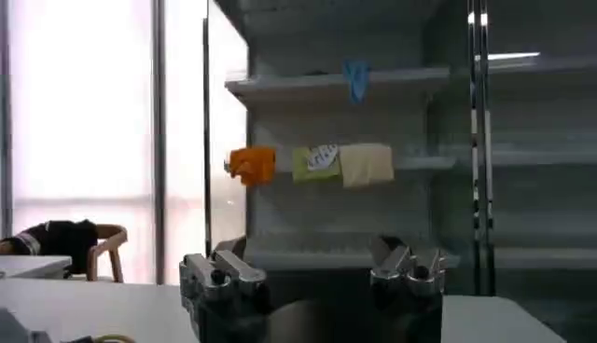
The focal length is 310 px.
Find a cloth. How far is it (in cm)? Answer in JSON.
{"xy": [366, 158], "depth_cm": 116.6}
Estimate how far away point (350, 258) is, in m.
1.151
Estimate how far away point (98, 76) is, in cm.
208.1
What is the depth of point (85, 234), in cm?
181.5
